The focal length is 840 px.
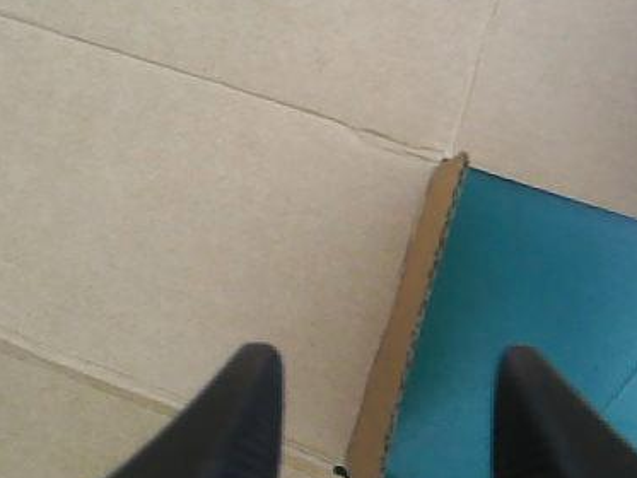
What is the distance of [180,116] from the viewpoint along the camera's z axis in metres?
0.274

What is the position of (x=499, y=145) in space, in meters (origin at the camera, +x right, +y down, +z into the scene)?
(0.054, -0.028, 0.250)

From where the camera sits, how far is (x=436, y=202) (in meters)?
0.251

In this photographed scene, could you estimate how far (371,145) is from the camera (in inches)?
10.22

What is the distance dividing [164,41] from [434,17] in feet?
0.287

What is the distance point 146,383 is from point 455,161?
0.409ft

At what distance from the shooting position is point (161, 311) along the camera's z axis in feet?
0.923

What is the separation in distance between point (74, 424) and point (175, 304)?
0.177 ft

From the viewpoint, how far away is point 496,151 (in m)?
0.250

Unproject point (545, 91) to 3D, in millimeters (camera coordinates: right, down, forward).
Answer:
(67, -44, 245)

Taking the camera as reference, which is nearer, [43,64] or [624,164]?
[624,164]

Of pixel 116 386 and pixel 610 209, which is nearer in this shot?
pixel 610 209

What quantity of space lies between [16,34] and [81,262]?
79 millimetres

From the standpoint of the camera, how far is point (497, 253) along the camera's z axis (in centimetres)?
25.3

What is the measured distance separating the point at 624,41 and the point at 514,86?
0.110 ft

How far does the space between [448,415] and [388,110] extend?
9.6 centimetres

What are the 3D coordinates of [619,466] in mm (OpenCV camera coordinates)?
(31, 23, 87)

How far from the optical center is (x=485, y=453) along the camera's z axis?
0.852ft

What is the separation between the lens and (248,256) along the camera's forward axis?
0.894 ft

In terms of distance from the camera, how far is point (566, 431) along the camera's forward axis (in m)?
0.093
